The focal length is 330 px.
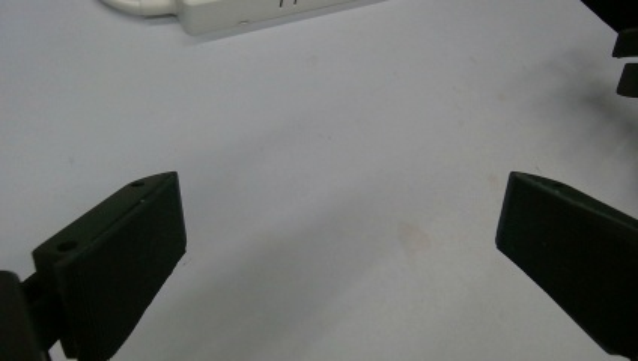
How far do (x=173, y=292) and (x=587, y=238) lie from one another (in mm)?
156

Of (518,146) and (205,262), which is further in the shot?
(518,146)

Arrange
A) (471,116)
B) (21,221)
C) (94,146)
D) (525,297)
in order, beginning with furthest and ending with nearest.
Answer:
(471,116) → (525,297) → (94,146) → (21,221)

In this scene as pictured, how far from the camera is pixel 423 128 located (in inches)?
9.39

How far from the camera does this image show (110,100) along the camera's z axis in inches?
7.17

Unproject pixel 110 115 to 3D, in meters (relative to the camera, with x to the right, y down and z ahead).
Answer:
(-0.115, -0.036, 0.178)

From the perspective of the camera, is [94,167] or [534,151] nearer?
[94,167]

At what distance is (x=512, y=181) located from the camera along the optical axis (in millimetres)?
87

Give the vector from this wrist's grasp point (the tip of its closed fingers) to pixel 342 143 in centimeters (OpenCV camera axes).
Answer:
(0.5, -2.6, 10.1)

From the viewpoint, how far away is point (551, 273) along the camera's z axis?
77 millimetres

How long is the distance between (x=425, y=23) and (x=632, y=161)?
8.90 inches

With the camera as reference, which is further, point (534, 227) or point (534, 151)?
point (534, 151)

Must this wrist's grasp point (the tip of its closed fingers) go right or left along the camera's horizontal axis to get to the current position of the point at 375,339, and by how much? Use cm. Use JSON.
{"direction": "right", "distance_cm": 1.9}

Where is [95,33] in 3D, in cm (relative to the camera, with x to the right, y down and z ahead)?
(-13.6, -9.0, 19.8)

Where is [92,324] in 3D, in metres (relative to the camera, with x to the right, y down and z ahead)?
(-0.041, 0.026, 0.059)

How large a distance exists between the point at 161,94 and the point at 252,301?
0.13 m

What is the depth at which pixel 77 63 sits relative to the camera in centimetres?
18.6

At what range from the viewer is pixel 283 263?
17.1cm

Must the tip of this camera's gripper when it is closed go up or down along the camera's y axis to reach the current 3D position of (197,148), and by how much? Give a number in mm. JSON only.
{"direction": "up", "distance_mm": 20}

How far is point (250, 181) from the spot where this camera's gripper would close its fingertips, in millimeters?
88

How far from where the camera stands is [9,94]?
16.9cm

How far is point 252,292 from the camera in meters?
0.16

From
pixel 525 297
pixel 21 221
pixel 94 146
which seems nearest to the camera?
pixel 21 221

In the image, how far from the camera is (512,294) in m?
0.20

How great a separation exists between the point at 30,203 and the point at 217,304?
0.325 feet

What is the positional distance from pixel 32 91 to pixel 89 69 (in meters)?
0.03

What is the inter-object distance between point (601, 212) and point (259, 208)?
14.5 centimetres
